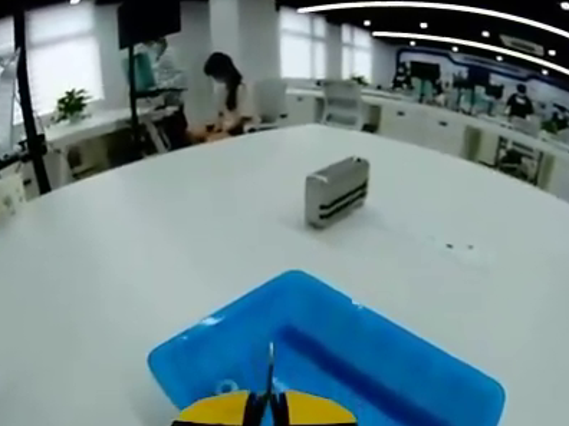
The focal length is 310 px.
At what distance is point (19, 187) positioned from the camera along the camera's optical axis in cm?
41.7

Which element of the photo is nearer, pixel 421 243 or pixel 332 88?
pixel 421 243

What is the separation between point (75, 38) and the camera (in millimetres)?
2923

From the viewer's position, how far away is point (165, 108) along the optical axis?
211.3 cm

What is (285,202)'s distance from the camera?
449mm

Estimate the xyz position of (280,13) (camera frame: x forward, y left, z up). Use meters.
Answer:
(4.690, 0.000, 3.667)

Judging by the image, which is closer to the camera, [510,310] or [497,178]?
[510,310]

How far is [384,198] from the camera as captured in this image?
1.564ft

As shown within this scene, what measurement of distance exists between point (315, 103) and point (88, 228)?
2916 millimetres

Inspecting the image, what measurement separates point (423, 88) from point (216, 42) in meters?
3.54

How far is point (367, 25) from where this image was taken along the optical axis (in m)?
5.59

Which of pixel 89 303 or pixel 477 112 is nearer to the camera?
pixel 89 303

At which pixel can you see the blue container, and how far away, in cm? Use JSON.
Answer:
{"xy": [418, 416], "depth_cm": 14.8}

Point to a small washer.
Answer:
(227,386)

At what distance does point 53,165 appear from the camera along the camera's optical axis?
1571 millimetres

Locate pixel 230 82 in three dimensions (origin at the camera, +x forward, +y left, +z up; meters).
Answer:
(2.046, 0.374, 0.959)

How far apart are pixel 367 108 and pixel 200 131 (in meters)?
1.59

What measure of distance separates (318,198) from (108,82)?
4447 millimetres

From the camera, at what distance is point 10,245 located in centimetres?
33.1
